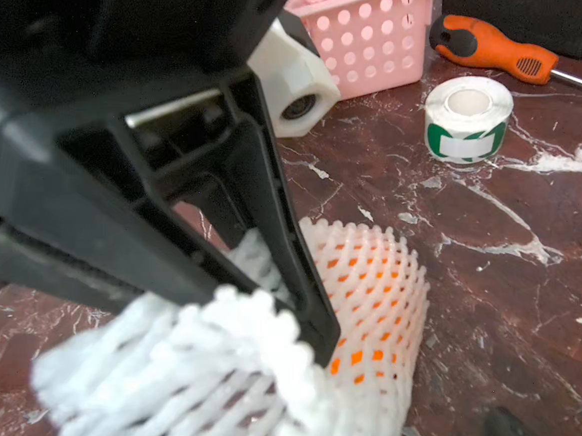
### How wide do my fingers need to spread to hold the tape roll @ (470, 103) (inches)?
Roughly 2.0 in

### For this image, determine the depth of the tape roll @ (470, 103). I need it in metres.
Roughly 0.229 m

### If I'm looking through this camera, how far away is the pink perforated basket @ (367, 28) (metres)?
Roughly 0.242 m

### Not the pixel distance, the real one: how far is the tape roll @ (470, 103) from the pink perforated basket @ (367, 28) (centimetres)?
Roughly 8.8 cm

